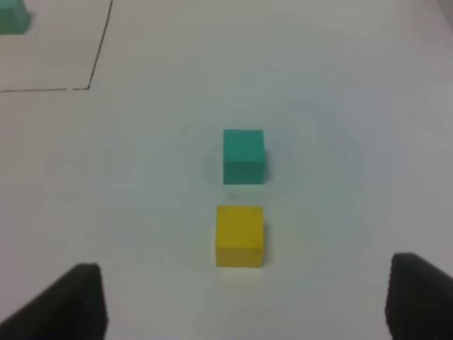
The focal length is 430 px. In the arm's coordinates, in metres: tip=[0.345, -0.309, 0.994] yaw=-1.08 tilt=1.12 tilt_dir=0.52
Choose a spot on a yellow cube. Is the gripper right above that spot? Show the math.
Yellow cube: pixel (241, 236)
Going straight down, the gripper lands: below the picture
Offset right in the picture ≈ 0.004 m
Offset up in the picture ≈ 0.139 m
Picture right, in the arm's axes = (cos(yaw), sin(yaw)) = (cos(-1.08), sin(-1.08)) = (0.471, -0.882)
Picture up, in the arm's axes = (-sin(yaw), cos(yaw)) = (0.882, 0.471)
Move = offset right × picture right + offset up × picture up = 0.004 × (0.471, -0.882) + 0.139 × (0.882, 0.471) = (0.124, 0.062) m
New position = tip + move = (0.345, -0.309) + (0.124, 0.062) = (0.469, -0.247) m
Distance to move = √(0.124² + 0.062²) = 0.139 m
Lined up (within 0.02 m)? 0.139 ≥ 0.02, so no
